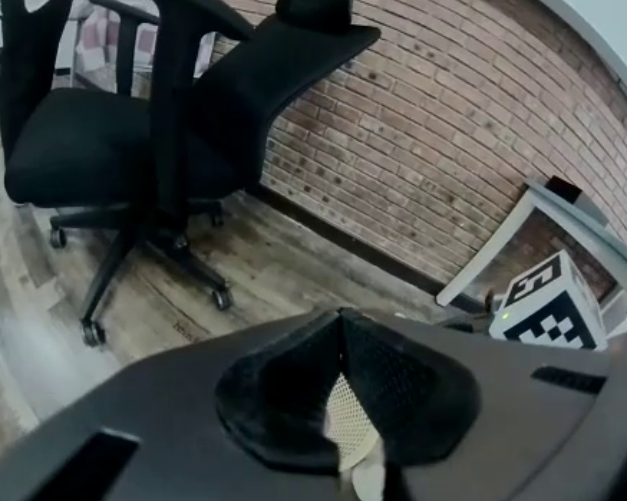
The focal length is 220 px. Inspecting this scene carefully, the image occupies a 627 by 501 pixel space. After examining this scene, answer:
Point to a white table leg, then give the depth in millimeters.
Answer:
(489, 251), 827 millimeters

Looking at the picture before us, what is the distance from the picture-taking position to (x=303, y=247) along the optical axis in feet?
3.34

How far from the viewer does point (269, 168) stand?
3.379 feet

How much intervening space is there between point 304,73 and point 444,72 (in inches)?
22.33

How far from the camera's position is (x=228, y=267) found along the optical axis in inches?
31.32

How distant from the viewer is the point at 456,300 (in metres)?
1.07

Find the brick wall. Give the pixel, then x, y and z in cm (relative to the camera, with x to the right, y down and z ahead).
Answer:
[449,112], at (52.1, -51.1, 62.0)

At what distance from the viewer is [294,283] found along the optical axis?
2.830 ft

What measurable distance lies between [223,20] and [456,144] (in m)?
0.87

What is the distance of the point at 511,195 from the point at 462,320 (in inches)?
34.82

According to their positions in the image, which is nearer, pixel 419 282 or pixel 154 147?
pixel 154 147

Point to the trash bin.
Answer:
(345, 409)

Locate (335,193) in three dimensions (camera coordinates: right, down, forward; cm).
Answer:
(9.9, -26.6, 98.0)

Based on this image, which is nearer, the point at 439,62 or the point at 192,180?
the point at 192,180

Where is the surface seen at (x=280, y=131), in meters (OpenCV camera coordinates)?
(-0.164, -0.544, 0.902)

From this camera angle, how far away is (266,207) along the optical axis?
1118 millimetres

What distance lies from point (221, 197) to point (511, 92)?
1.07 metres

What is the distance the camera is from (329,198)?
1006 millimetres

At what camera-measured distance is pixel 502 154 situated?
62.1cm

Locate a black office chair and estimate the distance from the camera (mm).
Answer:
(164, 127), 240 mm

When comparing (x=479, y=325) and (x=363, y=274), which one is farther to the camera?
(x=363, y=274)
